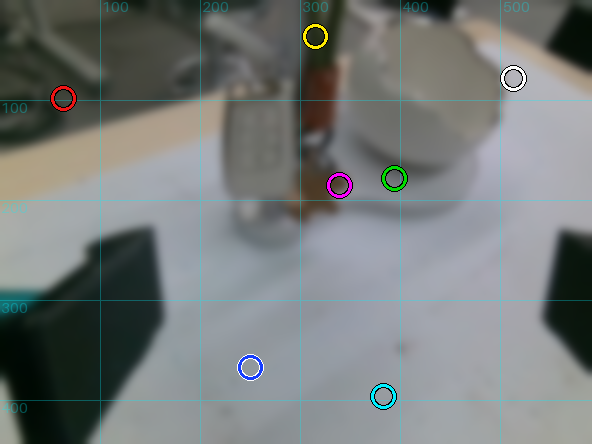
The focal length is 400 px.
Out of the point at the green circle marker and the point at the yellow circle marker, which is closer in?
the point at the yellow circle marker
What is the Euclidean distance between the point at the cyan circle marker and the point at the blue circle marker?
8.1 centimetres
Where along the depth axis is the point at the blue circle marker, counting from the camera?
24.0 centimetres
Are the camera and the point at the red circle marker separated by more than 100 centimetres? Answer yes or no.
yes
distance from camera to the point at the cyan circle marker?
23.7 centimetres
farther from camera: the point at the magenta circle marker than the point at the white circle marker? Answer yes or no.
no
